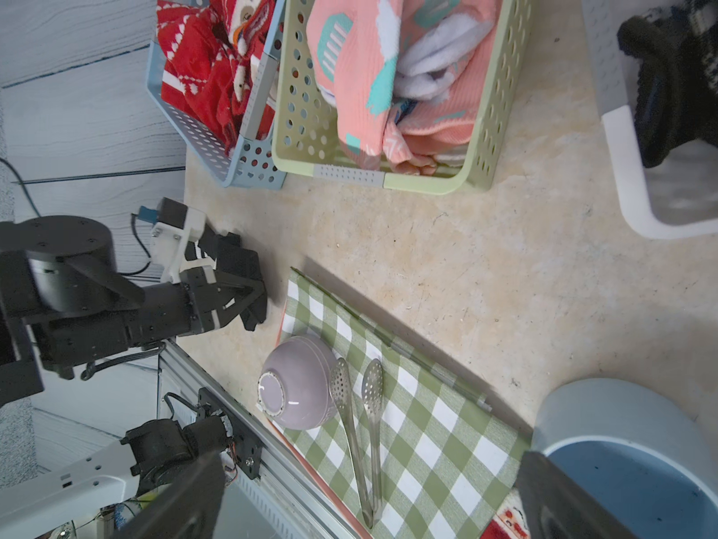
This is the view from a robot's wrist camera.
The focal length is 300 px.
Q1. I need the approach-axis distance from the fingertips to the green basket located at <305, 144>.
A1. 29.0 centimetres

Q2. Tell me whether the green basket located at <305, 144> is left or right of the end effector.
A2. left

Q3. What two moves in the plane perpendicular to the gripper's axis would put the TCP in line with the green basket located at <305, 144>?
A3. 7.6 centimetres to the left, then 7.0 centimetres up

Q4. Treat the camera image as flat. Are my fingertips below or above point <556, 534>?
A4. above

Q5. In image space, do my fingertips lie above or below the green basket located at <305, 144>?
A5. below

